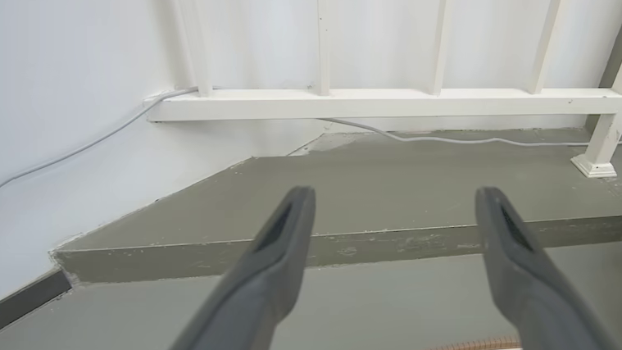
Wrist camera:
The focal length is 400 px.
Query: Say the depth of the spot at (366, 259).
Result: 71.1 cm
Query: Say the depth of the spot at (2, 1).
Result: 50.8 cm
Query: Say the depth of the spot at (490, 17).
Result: 81.1 cm
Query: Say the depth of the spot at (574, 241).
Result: 70.1 cm
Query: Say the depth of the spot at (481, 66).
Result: 86.2 cm
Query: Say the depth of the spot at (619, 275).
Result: 63.8 cm
